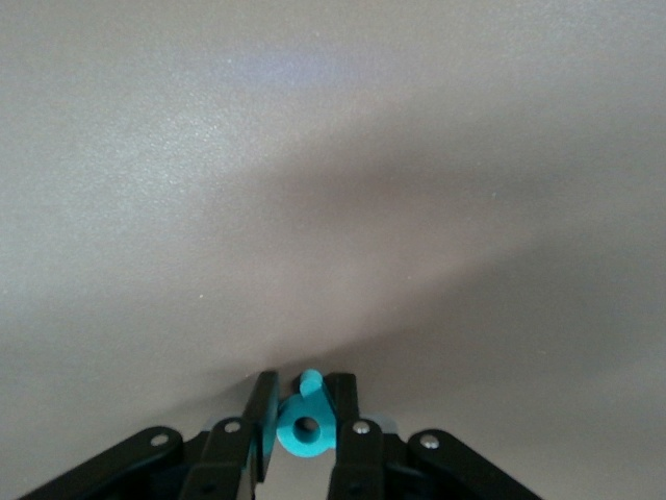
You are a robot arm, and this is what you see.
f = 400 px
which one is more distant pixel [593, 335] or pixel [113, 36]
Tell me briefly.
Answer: pixel [593, 335]
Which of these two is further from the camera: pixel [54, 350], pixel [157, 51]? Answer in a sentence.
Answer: That's pixel [54, 350].
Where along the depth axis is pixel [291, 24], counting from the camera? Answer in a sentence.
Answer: It's roughly 0.132 m from the lens.
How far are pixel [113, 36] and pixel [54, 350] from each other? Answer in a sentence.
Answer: They're about 0.119 m apart.
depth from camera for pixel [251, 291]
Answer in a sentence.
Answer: The camera is 0.151 m from pixel [251, 291].
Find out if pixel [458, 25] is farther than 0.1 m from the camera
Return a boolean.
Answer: True
